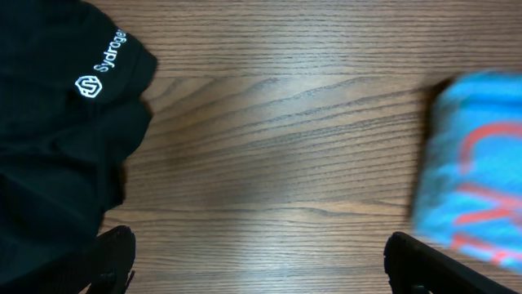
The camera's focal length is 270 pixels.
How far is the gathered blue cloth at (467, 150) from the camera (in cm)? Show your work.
Actual size ≈ 18.2 cm
Endpoints: (467, 75), (467, 254)
Size in pixels = 254 − 75 = 179 px
Distance = focal length × actual size / size in pixels = 270 × 18.2 / 179 = 27.5 cm
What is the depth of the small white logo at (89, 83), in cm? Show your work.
Actual size ≈ 1.7 cm
Endpoints: (81, 93), (96, 77)
Size in pixels = √((96 − 81)² + (93 − 77)²) = 22 px
Distance = focal length × actual size / size in pixels = 270 × 1.7 / 22 = 20.9 cm
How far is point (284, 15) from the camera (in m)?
0.228
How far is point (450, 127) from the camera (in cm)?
24.2
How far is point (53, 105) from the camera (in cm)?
19.2
